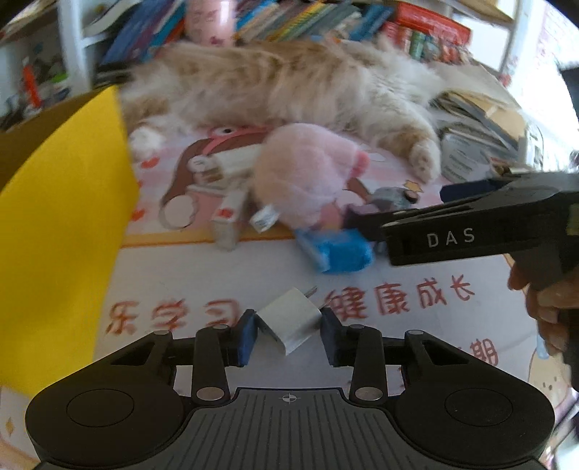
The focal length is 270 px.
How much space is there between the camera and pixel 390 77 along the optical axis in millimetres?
320

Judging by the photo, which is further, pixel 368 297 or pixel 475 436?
pixel 368 297

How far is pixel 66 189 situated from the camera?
4.63 inches

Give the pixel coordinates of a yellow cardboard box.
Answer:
(54, 235)

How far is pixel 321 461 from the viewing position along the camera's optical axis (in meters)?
0.039

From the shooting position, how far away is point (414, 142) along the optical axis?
309mm

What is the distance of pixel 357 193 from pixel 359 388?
23.1cm

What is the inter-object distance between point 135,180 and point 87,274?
0.118m

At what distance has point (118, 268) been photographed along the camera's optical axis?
185 mm

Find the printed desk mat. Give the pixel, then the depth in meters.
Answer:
[416, 322], 0.179 meters

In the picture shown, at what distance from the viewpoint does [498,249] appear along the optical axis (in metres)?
0.085

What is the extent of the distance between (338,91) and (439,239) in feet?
0.904

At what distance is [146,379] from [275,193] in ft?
0.482

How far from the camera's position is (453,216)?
9.5cm

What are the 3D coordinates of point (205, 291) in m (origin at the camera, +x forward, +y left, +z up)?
(0.182, 0.061, -0.030)

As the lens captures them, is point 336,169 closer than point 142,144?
Yes

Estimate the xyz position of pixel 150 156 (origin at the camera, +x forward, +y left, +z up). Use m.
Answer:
(0.284, 0.172, 0.113)

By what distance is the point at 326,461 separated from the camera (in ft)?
0.129

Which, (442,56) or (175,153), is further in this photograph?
(442,56)
